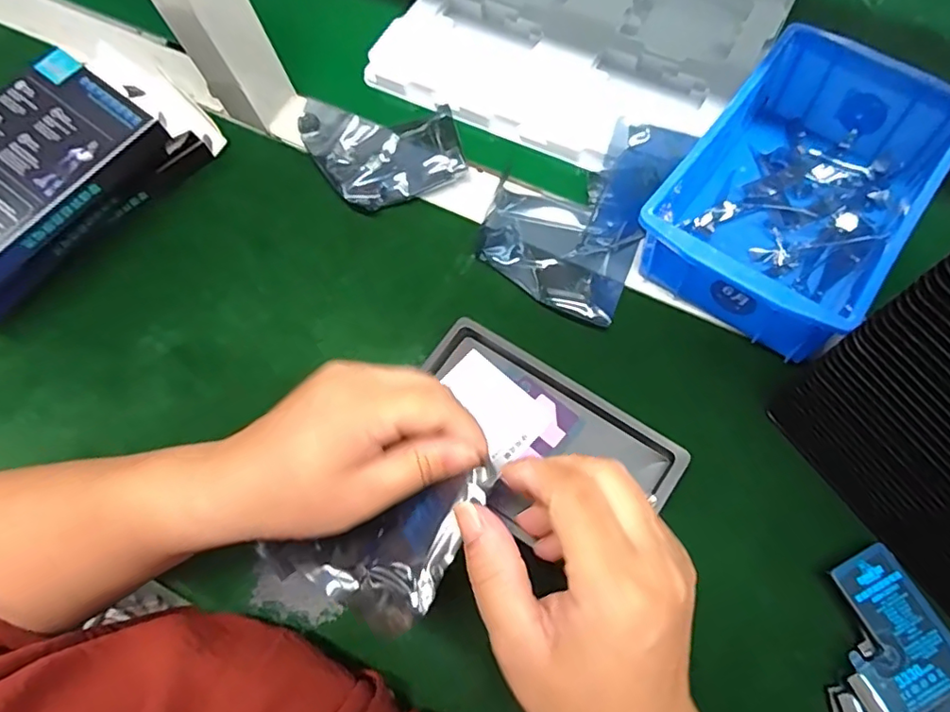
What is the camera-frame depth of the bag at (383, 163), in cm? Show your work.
Edge pixels: (306, 152), (466, 162)
Physical size parallel to the image plane ≈ 11.6 cm
Size in the image = √((466 − 306)² + (162 − 152)²) = 160 px
Focal length ≈ 560 px
Depth = focal length × physical size / size in the image = 560 × 11.6 / 160 = 40.6 cm
